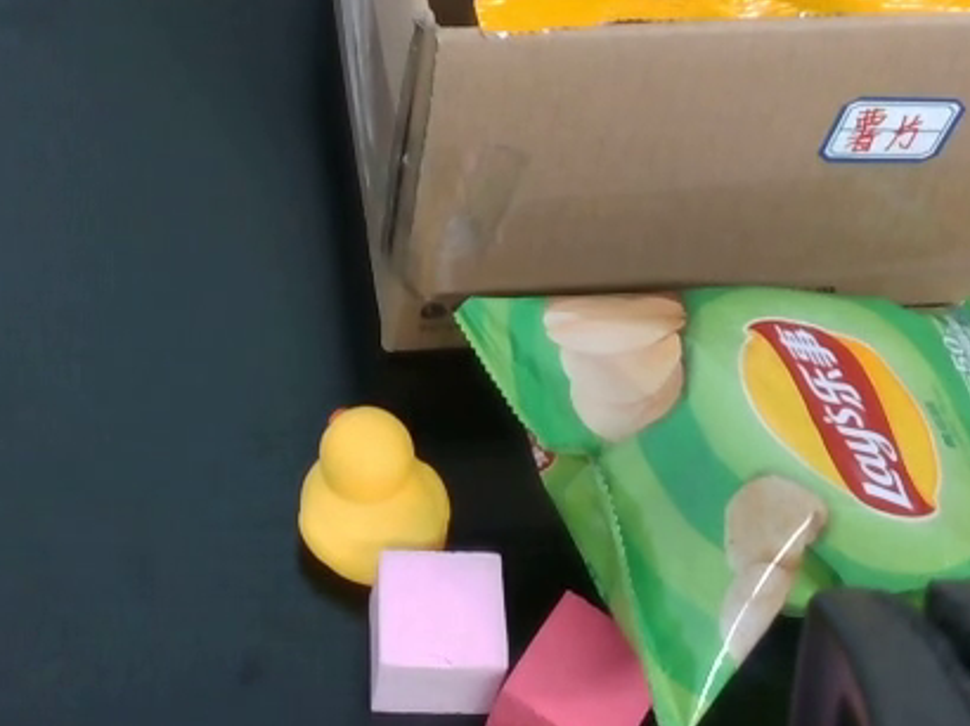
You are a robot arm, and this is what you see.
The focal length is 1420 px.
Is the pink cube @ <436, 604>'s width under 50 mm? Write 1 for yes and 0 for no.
1
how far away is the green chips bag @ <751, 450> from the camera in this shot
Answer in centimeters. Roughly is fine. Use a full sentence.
The camera sees the green chips bag @ <751, 450> at a depth of 38 cm.
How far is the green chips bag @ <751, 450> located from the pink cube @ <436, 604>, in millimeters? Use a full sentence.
The segment joining the green chips bag @ <751, 450> and the pink cube @ <436, 604> has a length of 99 mm.
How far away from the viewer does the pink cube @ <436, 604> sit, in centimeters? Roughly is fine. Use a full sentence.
The z-distance from the camera to the pink cube @ <436, 604> is 41 cm.
